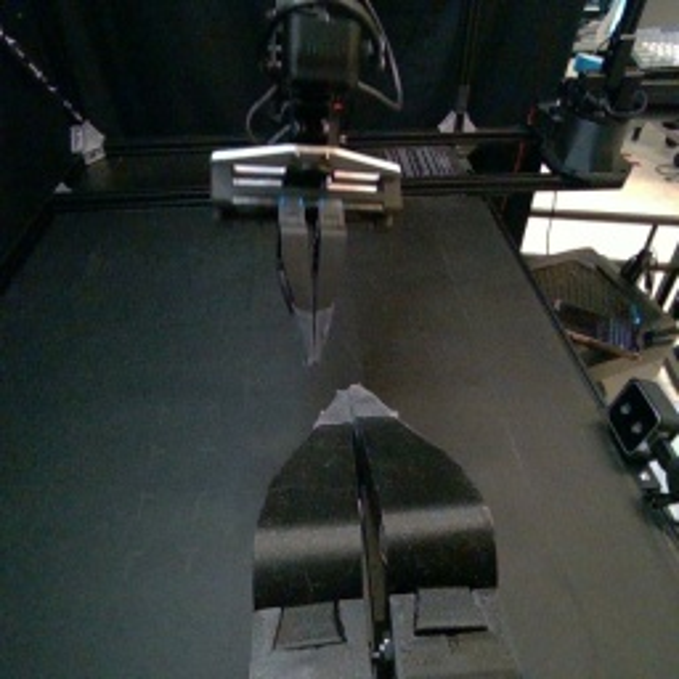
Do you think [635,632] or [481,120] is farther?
[481,120]

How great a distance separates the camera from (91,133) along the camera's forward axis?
0.787 meters

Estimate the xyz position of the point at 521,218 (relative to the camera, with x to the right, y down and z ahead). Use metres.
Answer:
(0.472, -0.244, 1.072)

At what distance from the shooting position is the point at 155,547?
356 mm

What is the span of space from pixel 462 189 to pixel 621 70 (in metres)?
0.319

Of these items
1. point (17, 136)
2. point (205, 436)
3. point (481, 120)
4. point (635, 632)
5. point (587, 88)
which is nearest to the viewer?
point (635, 632)

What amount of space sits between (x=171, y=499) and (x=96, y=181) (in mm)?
566

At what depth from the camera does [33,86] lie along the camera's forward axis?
0.661 m

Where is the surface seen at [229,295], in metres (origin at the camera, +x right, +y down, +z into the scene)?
(-0.148, -0.049, 0.562)

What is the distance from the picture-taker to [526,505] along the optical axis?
0.389m

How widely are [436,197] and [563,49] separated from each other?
42.8 centimetres

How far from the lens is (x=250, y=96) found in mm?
841

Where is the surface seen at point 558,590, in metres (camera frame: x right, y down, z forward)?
(0.183, 0.154, 0.343)

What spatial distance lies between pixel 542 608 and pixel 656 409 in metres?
0.185

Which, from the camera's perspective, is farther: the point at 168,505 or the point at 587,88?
the point at 587,88

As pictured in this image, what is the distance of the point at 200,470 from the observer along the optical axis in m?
0.402

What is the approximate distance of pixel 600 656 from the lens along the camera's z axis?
0.315 m

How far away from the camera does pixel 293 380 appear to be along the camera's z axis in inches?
18.67

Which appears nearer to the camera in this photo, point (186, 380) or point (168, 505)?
point (168, 505)

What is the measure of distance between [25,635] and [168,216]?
492 mm

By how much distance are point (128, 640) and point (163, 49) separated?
774 mm

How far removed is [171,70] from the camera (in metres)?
0.801

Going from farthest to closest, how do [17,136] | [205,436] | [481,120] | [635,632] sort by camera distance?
[481,120]
[17,136]
[205,436]
[635,632]
